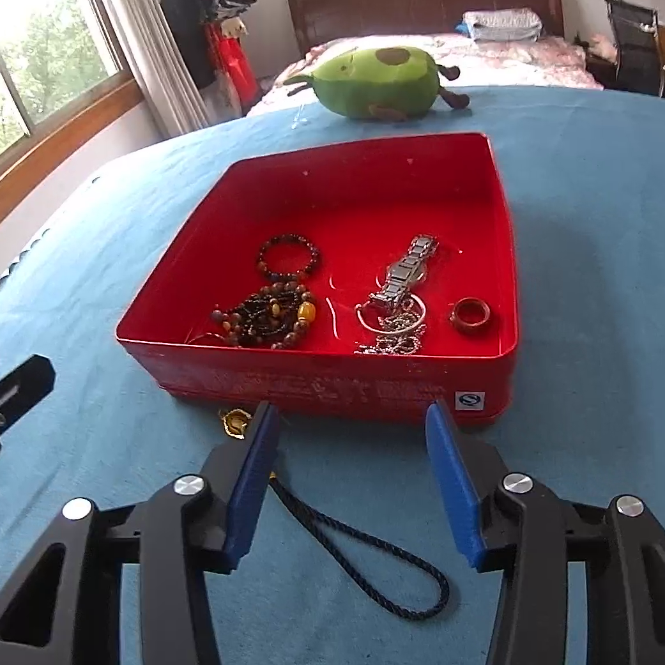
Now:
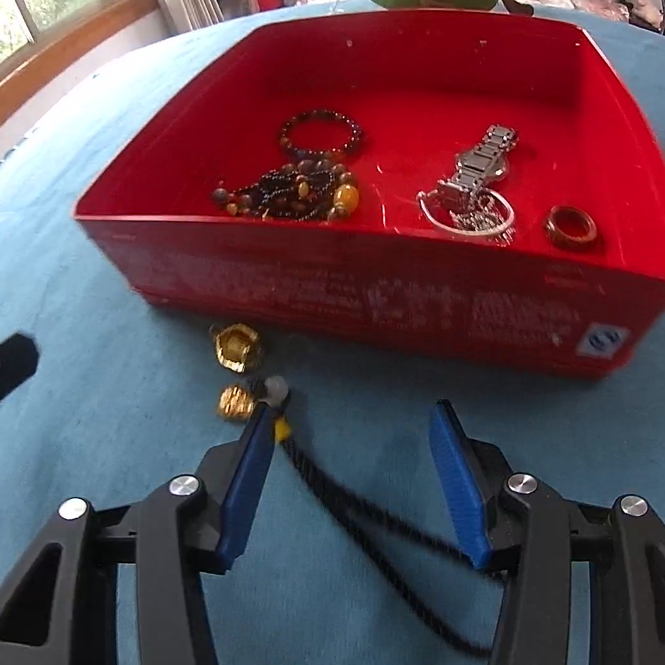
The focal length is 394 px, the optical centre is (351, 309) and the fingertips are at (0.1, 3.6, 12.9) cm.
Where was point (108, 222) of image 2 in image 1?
[142, 344]
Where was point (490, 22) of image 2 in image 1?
[414, 143]
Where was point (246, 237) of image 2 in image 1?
[239, 358]
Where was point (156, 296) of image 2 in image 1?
[177, 391]
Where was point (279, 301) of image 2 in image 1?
[261, 392]
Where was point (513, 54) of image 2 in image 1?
[435, 167]
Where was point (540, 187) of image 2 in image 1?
[450, 284]
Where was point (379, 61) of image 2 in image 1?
[331, 185]
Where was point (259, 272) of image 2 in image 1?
[247, 376]
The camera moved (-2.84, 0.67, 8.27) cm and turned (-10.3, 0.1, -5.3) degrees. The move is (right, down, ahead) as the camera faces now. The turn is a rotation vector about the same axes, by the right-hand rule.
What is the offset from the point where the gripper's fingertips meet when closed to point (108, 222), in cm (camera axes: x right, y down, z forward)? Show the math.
Match in image 1: (142, 344)
Lens distortion: too large to triangulate
Estimated depth ≈ 13.7 cm
Right of the camera ≈ -10.0 cm
Down from the camera ≈ -3.6 cm
From the fingertips = (right, down, depth) − fingertips = (-10.0, -3.6, 13.7) − (0.1, 3.6, 12.9) = (-10.1, -7.2, 0.8) cm
If I closed now, would that point be between the fingertips? no
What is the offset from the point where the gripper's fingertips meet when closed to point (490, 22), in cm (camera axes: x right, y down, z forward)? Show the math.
Match in image 1: (414, 143)
Lens distortion: too large to triangulate
Estimated depth ≈ 20.9 cm
Right of the camera ≈ 9.8 cm
Down from the camera ≈ -20.1 cm
From the fingertips = (right, down, depth) − fingertips = (9.8, -20.1, 20.9) − (0.1, 3.6, 12.9) = (9.7, -23.7, 8.0) cm
If I closed now, would that point be between the fingertips? no
